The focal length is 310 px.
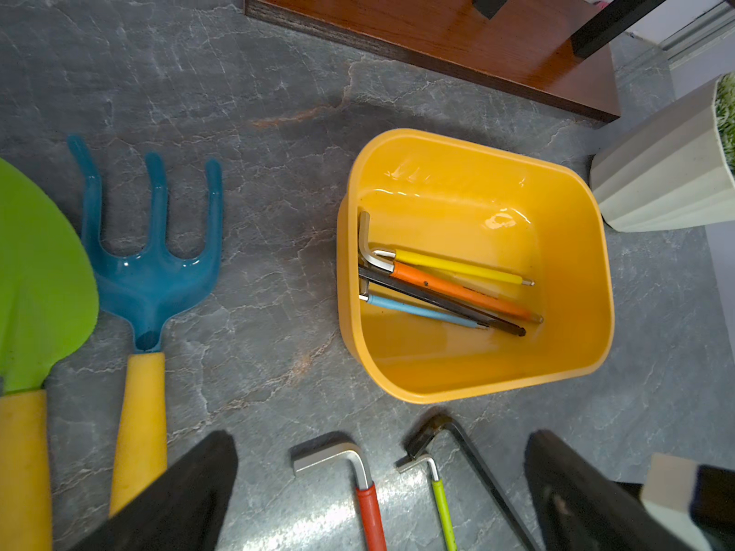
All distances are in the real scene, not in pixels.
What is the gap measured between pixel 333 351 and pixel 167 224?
0.14 metres

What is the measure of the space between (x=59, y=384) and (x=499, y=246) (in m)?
0.33

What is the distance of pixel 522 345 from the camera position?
11.04 inches

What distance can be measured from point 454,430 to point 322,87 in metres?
0.28

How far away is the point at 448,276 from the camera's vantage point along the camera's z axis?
0.892 feet

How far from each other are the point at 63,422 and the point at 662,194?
0.51m

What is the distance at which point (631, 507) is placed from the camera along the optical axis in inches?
2.48

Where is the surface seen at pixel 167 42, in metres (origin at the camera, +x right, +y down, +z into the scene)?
(-0.135, -0.148, 0.211)

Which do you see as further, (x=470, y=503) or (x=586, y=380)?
(x=586, y=380)

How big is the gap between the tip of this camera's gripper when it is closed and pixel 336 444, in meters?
0.14

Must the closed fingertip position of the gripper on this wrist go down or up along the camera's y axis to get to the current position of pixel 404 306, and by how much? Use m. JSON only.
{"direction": "up", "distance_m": 0.027}

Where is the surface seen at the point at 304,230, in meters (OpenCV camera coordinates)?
(-0.047, -0.032, 0.233)

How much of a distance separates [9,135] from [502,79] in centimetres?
38.7

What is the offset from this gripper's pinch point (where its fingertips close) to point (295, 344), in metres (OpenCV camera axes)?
(-0.053, -0.004, 0.125)

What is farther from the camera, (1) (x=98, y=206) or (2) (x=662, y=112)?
(2) (x=662, y=112)

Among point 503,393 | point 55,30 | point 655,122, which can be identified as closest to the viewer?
point 55,30

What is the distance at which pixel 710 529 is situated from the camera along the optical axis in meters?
0.13

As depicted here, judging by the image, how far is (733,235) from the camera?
47.7cm

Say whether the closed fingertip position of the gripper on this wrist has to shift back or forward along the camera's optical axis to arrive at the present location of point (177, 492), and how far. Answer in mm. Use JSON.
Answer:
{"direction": "back", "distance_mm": 22}

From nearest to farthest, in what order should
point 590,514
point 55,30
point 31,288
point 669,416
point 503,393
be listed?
point 590,514 < point 31,288 < point 55,30 < point 503,393 < point 669,416

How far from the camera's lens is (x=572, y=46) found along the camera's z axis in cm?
37.3

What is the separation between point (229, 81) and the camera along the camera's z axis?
0.22 m

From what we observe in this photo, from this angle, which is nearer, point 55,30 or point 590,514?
point 590,514

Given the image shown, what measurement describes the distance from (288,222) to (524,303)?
0.760 feet

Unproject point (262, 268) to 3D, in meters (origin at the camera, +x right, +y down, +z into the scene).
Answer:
(-0.074, -0.005, 0.218)

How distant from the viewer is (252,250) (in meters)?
0.22

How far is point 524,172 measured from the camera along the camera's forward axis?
0.25 metres
